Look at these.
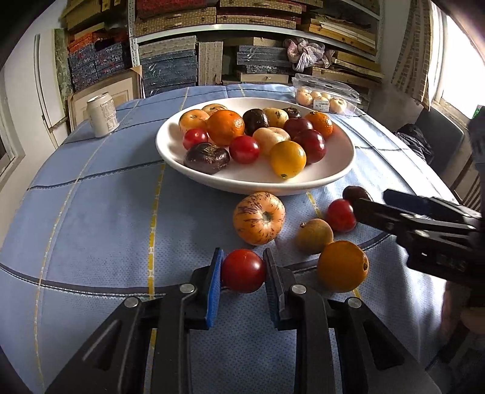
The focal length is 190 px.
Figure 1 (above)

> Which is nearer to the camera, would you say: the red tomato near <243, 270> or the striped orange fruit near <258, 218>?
The red tomato is the nearer one.
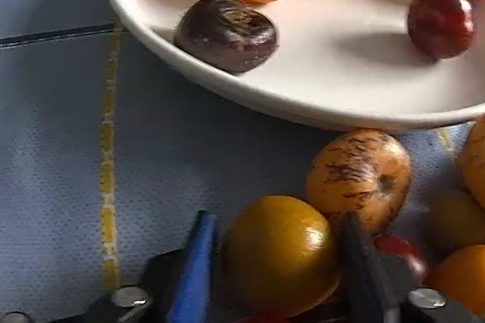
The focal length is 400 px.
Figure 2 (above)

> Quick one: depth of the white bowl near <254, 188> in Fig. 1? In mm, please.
Roughly 140 millimeters from the viewpoint.
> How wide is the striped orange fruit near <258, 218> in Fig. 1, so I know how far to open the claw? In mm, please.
The striped orange fruit near <258, 218> in Fig. 1: about 40 millimeters.
